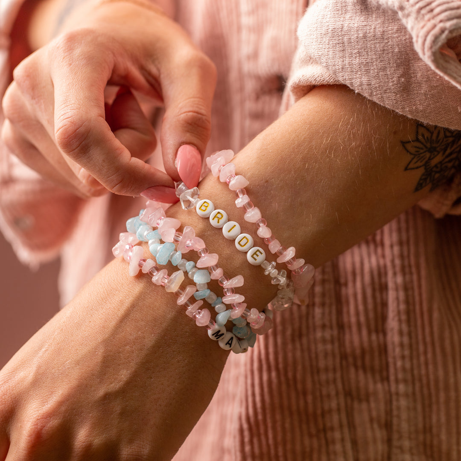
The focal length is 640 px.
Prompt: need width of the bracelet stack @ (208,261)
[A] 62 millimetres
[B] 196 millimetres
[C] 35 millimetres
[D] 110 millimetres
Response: A

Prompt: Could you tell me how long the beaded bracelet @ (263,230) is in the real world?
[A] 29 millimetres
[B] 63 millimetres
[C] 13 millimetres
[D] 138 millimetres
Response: B

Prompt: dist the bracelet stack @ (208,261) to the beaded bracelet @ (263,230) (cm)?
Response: 2.3 centimetres

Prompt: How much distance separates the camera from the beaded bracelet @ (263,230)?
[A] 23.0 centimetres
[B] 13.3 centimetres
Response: A

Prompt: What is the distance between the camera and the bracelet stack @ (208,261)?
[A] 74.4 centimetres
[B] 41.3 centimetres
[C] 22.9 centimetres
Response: C

